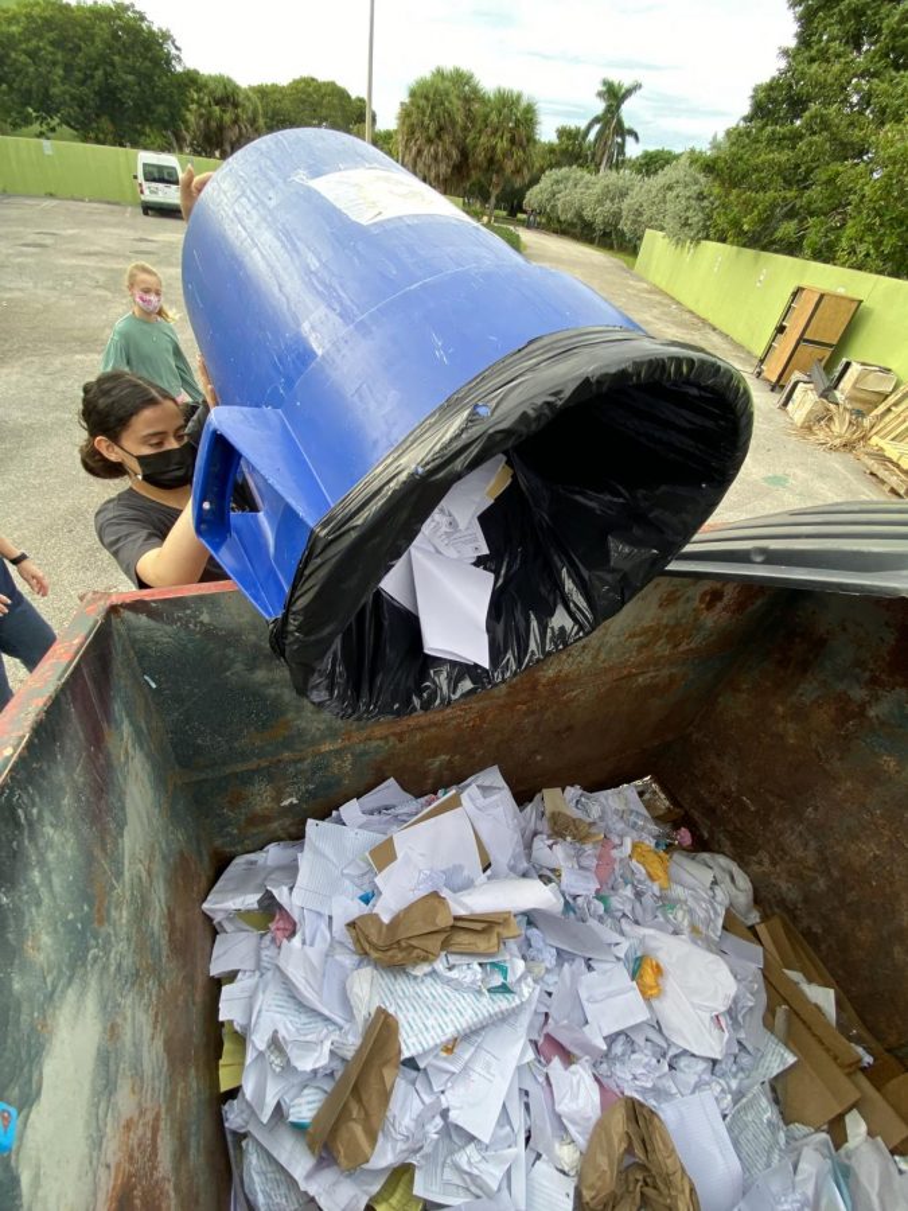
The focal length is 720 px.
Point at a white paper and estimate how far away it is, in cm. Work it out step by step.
Position in the image: (427, 1005)
Edges: (349, 996), (518, 1007)
Apparent size = sqrt((518 - 349)^2 + (1007 - 996)^2) = 169 px
Physical size: about 26.5 cm
Depth = focal length * physical size / apparent size = 720 * 26.5 / 169 = 112.9 cm
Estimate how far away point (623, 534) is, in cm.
105.1
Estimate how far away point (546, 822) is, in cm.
150.0
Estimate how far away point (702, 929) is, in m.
1.455
